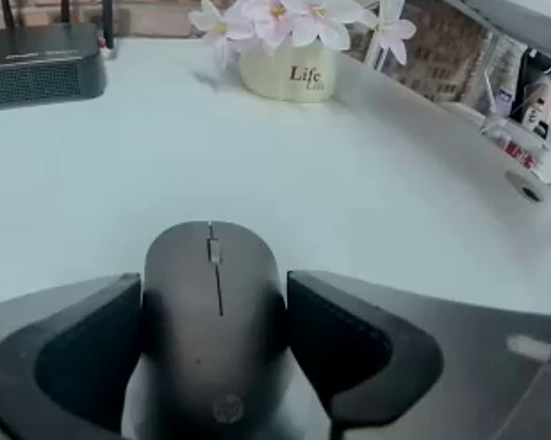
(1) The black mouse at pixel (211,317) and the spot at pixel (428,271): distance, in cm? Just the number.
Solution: 14.7
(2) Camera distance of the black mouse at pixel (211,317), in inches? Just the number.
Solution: 3.7
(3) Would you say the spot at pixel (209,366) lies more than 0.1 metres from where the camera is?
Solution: No.
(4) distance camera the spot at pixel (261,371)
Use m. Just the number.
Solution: 0.092
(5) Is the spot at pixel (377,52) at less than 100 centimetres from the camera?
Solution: Yes.
